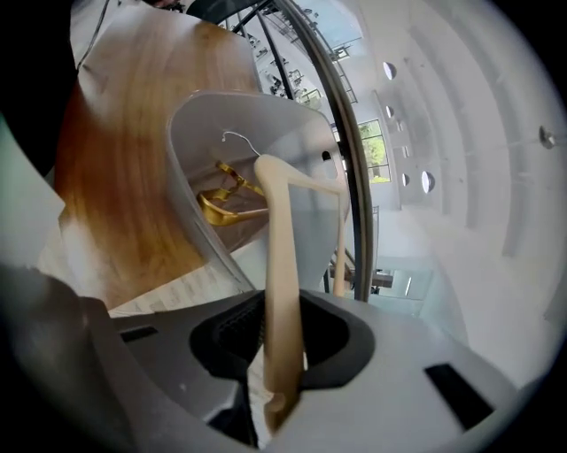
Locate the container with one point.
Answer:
[265,119]

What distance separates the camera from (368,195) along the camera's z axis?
471mm

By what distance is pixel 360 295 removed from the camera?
1.889 ft

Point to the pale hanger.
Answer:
[275,266]

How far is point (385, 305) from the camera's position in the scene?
2.694 m

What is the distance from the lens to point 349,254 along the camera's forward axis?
2.045 m
